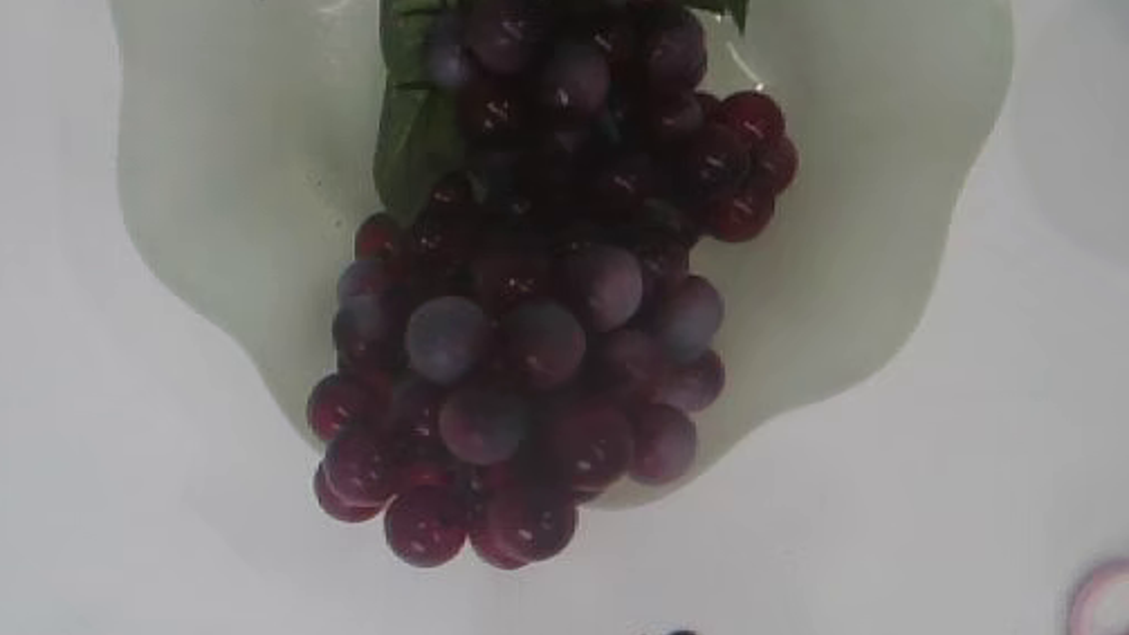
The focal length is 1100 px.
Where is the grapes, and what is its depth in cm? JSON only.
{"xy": [535, 317], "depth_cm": 22.5}
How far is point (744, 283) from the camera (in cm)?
30.4
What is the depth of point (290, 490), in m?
0.33
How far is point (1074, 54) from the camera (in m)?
0.32
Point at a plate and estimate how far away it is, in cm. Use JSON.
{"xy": [209, 140], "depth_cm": 28.7}
